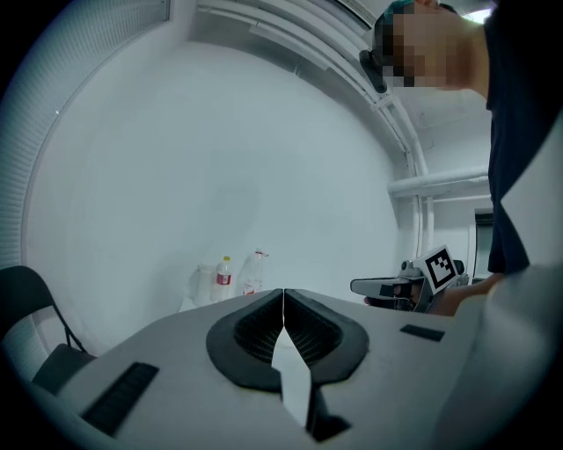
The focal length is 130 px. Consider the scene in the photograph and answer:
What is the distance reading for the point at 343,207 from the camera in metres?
0.997

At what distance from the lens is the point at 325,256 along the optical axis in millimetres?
896

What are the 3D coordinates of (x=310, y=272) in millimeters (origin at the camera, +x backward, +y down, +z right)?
(-830, 317, 182)

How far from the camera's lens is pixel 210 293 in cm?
52.7

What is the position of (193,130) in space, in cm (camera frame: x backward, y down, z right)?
(-52.1, -48.6, -45.9)

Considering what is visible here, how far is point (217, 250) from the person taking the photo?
58.7cm

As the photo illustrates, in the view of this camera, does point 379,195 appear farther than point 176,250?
Yes

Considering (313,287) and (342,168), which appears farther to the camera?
(342,168)

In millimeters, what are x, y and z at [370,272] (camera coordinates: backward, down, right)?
(-1216, 507, 943)

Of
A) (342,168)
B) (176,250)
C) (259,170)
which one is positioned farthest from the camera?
(342,168)

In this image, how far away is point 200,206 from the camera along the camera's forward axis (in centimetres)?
55.3

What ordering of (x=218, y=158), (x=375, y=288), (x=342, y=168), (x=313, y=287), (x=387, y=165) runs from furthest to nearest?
(x=387, y=165) → (x=342, y=168) → (x=313, y=287) → (x=218, y=158) → (x=375, y=288)

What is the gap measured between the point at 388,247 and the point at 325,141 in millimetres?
1503

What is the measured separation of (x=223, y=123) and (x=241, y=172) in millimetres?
318

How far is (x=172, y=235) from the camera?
49.2 cm

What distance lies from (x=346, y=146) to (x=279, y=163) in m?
0.785

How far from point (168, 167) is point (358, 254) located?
4.815ft

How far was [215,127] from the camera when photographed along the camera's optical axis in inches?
22.66

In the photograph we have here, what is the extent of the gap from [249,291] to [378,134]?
251.3cm

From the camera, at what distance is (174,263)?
0.490 m

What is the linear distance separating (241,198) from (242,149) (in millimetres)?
272

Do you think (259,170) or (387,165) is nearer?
(259,170)

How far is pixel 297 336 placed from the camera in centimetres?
8.4
